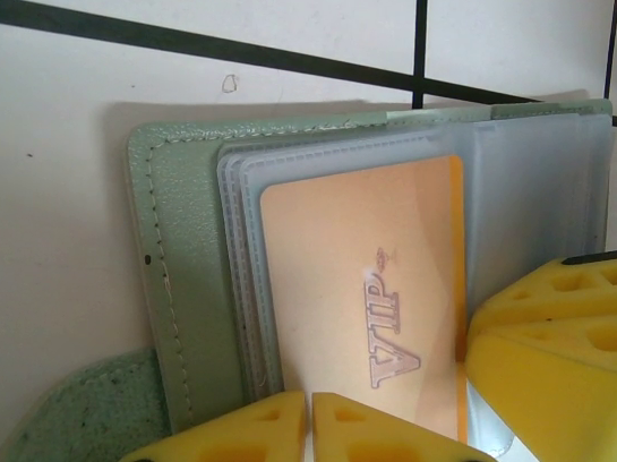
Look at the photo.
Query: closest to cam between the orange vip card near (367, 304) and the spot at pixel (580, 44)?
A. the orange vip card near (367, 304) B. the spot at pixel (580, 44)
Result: A.
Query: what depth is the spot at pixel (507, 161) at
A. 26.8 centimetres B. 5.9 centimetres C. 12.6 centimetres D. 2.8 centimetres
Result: C.
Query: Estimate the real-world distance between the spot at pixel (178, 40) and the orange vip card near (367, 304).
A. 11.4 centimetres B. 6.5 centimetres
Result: B.
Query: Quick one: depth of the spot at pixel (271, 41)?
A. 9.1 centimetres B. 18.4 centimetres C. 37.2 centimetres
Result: A.
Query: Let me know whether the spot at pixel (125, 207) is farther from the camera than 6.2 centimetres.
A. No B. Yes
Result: B.
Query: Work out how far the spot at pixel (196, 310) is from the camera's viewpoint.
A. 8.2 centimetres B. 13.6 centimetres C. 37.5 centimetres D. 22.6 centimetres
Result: A.
